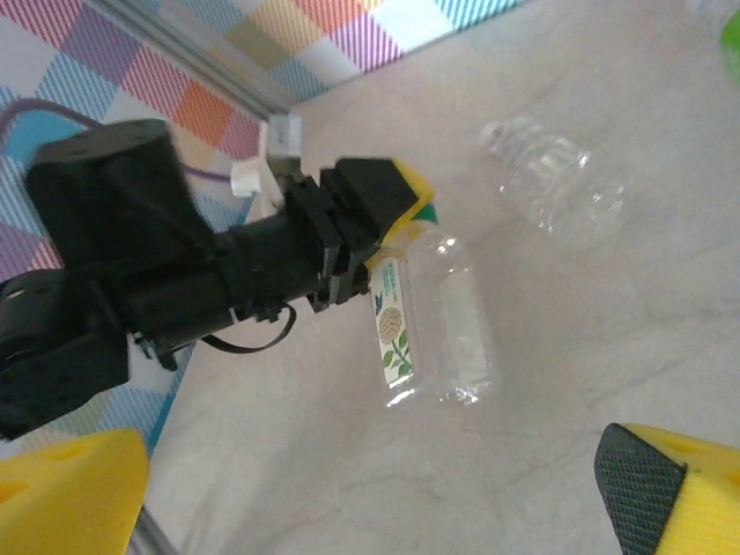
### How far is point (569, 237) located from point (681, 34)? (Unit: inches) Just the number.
7.1

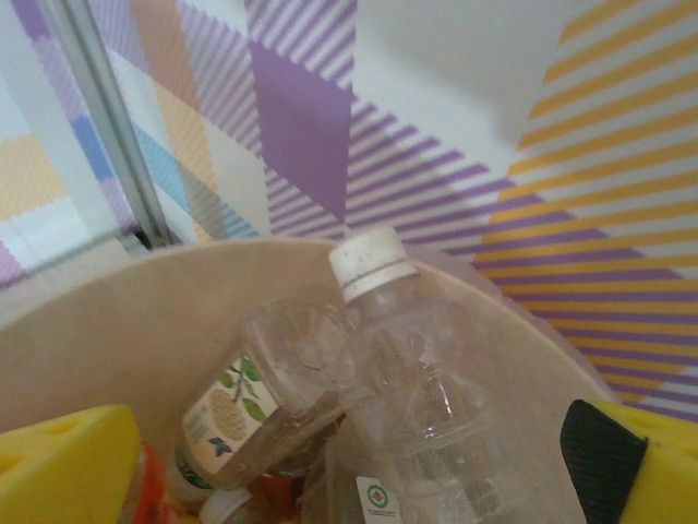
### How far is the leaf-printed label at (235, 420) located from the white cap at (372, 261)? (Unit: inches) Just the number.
3.7

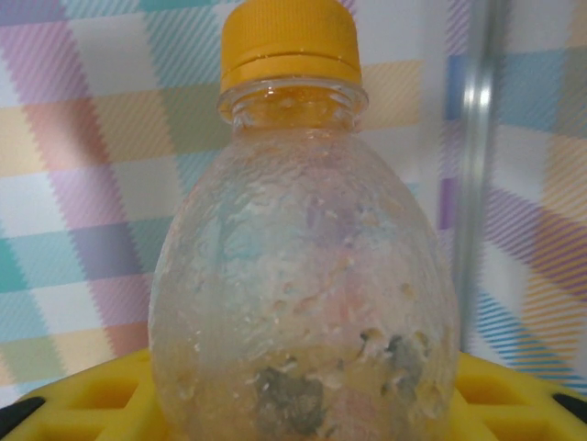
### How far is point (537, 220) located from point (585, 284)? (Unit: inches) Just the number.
3.6

